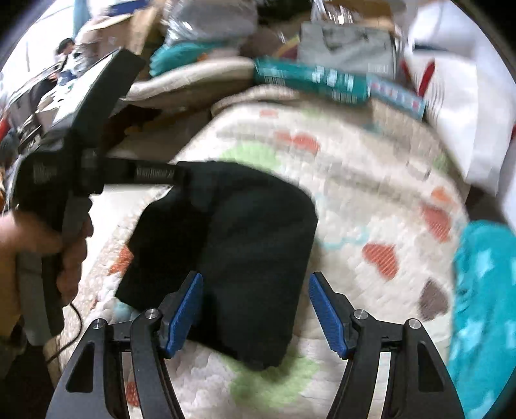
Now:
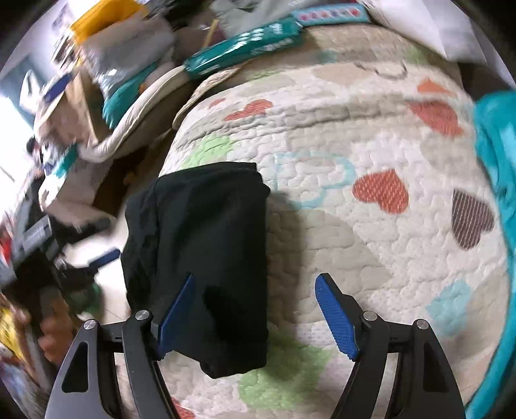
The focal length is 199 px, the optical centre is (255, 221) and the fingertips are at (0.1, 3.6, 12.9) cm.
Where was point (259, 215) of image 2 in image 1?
[307, 240]
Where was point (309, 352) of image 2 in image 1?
[303, 362]
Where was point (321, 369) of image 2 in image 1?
[310, 379]
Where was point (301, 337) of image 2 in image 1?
[301, 349]
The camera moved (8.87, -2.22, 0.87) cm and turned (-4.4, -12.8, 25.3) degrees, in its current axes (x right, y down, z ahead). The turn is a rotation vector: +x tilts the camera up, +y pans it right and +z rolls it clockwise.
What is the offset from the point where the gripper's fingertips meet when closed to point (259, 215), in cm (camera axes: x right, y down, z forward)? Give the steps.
In image 1: (307, 240)
Lens distortion: small
Corrected for the turn = (307, 240) rotated by (4.4, 12.8, -25.3) degrees = (357, 190)
Parallax in x = 357 - 259 = 98 px
Pixels from centre = 357 - 255 = 102 px
Depth = (focal length · move right - pixels from centre · move ahead) / parallax = (199 · 8.87 - 102 · 0.87) / 98 = (1765.13 - 88.74) / 98 = 1676.39 / 98 = 17.1 cm
Right of the camera = (x - centre x) · depth / focal length = (259 - 255) · 17.1 / 199 = 0.3 cm
Down from the camera = (y - centre y) · depth / focal length = (215 - 221) · 17.1 / 199 = -0.5 cm
Offset = (right, down, depth) - fingertips = (0.3, -0.5, 17.1) - (0.1, 3.6, 12.9) = (0.2, -4.1, 4.2) cm
Would the fingertips close on that exact spot? no
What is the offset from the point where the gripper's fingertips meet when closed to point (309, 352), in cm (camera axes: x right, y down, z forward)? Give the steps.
In image 1: (303, 362)
Lens distortion: too large to triangulate
Depth ≈ 13.6 cm
Right of the camera ≈ 4.5 cm
Down from the camera ≈ 10.9 cm
Offset = (right, down, depth) - fingertips = (4.5, 10.9, 13.6) - (0.1, 3.6, 12.9) = (4.4, 7.3, 0.7) cm
Would the fingertips close on that exact spot? no
